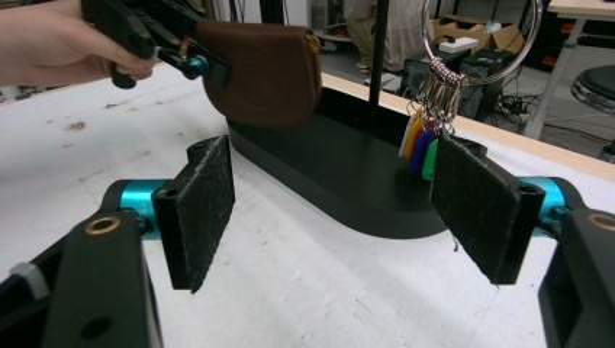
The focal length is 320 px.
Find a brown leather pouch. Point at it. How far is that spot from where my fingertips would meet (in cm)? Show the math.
Where the fingertips would meet: pixel (332, 192), depth ≈ 11.2 cm
Brown leather pouch: pixel (267, 97), depth ≈ 26.9 cm
Ahead = object depth − fingertip depth = 26.9 − 11.2 = 15.7 cm
Right of the fingertips ≈ -4.3 cm
Down from the fingertips ≈ -7.1 cm
Distance = √(ahead² + right² + down²) = √(15.7² + (-4.3)² + (-7.1)²) = 17.8 cm
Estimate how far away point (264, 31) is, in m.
0.236
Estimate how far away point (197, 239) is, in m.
0.083
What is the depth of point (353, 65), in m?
2.547
